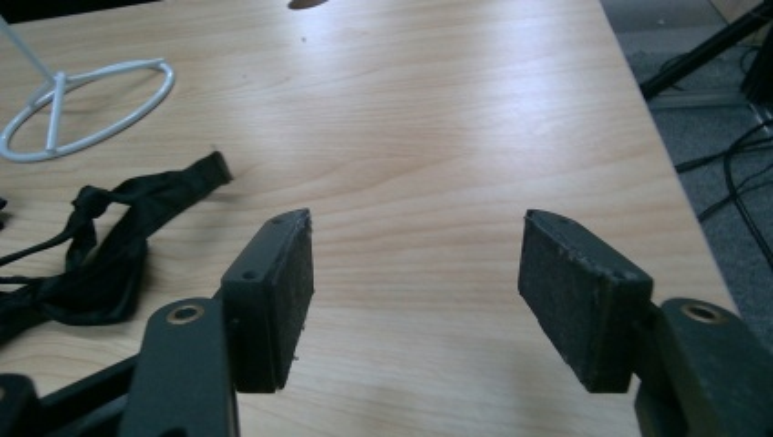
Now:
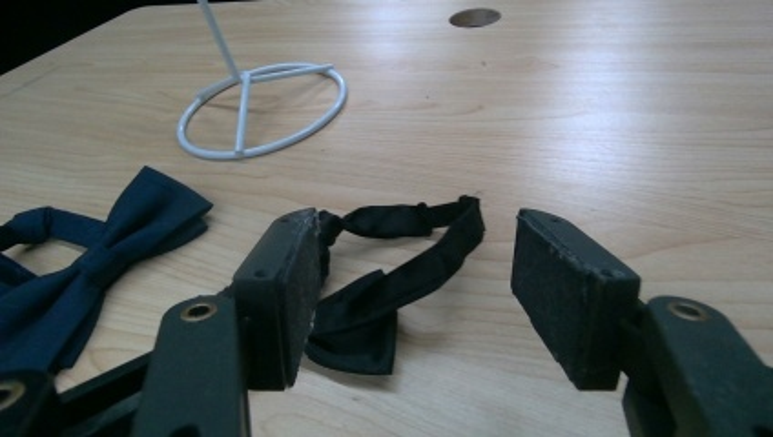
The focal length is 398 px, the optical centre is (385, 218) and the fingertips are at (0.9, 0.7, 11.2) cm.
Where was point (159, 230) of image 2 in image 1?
out of view
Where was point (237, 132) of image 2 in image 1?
[49, 132]
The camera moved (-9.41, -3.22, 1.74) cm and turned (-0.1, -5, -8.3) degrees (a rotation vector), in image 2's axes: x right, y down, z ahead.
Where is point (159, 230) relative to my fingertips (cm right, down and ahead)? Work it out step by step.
In image 1: out of view, so can't triangulate
Depth by eye ≈ 21.2 cm
Right of the camera ≈ -12.2 cm
Down from the camera ≈ 0.7 cm
Offset = (right, down, depth) - fingertips = (-12.2, 0.7, 21.2) - (0.9, 0.7, 11.2) = (-13.1, 0.0, 10.0) cm
Between the fingers? no
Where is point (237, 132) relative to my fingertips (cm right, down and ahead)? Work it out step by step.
In image 1: (49, 132)
Lens distortion: small
With the camera's turn undone = (49, 132) rotated by (0.1, 5, 8.3) degrees = (119, 95)
Shift in x = 119 - 237 = -118 px
Pixels from centre = 119 - 385 = -266 px
Depth = (focal length × move right - pixels from centre × move ahead) / shift = (398 × (-9.41) - (-266) × 1.74) / (-118) = (-3745.18 - (-462.84)) / (-118) = -3282.34 / (-118) = 27.8 cm
Right of the camera = (x - centre x) × depth / focal length = (237 - 385) × 27.8 / 398 = -10.3 cm
Down from the camera = (y - centre y) × depth / focal length = (132 - 218) × 27.8 / 398 = -6.0 cm
Offset = (right, down, depth) - fingertips = (-10.3, -6.0, 27.8) - (0.9, 0.7, 11.2) = (-11.2, -6.7, 16.6) cm
Between the fingers? no
